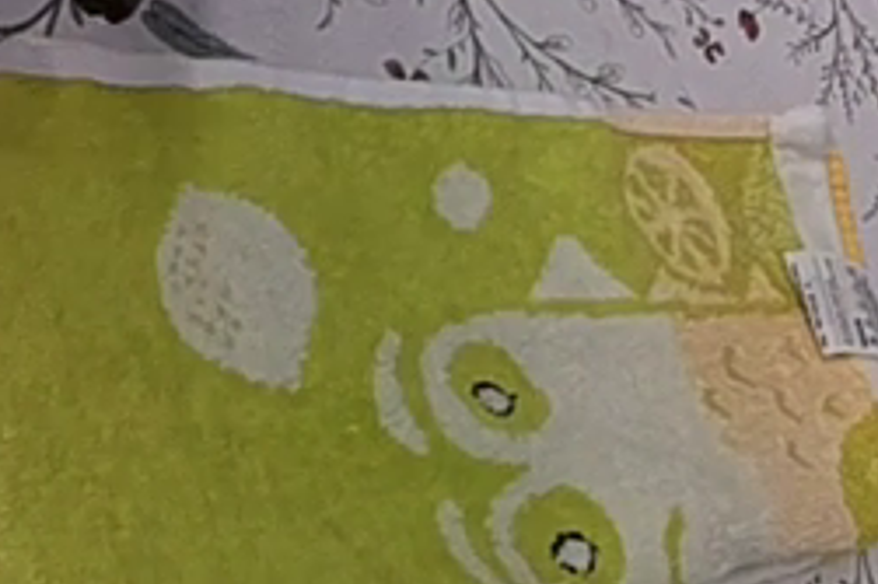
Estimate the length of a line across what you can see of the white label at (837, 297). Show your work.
True size ≈ 2.9 cm
Edges: (820, 253), (860, 354)
Apparent size = √((860 − 820)² + (354 − 253)²) = 109 px
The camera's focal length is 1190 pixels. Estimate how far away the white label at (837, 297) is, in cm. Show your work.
Depth = focal length × true size ÷ apparent size = 1190 × 2.9 ÷ 109 = 31.7 cm
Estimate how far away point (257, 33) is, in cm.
24.6
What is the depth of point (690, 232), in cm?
28.8
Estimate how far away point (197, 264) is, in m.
0.207
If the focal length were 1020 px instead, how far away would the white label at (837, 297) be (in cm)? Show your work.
Depth = focal length × true size ÷ apparent size = 1020 × 2.9 ÷ 109 = 27.1 cm
